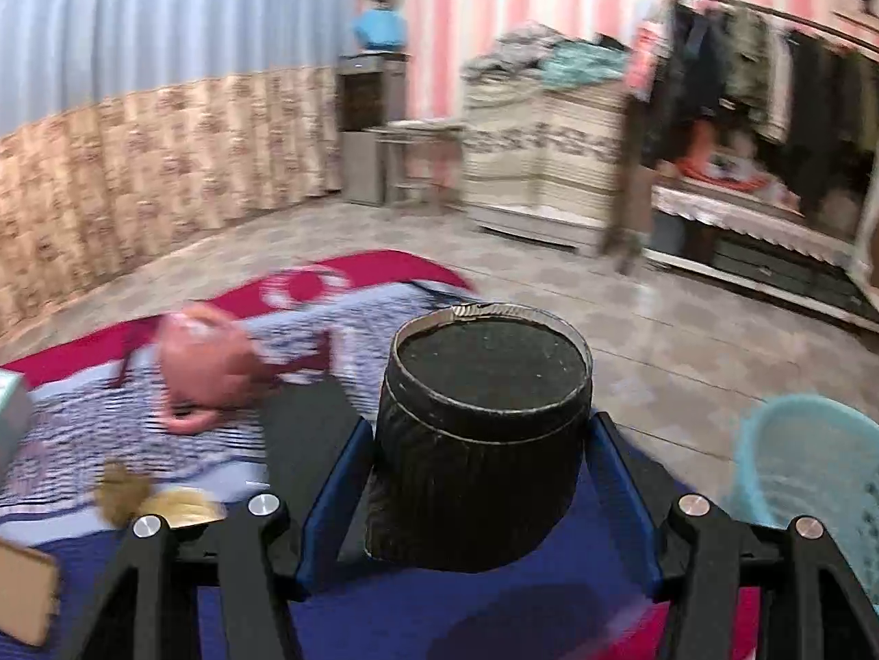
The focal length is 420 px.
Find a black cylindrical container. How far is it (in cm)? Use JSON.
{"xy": [478, 430], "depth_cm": 8.9}
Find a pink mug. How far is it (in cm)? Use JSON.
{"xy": [207, 362], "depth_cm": 25.5}
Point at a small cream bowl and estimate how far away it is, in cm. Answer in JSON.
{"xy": [180, 506], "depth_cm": 19.2}
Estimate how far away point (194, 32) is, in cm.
153.5
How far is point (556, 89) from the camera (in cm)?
164.3
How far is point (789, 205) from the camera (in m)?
1.661
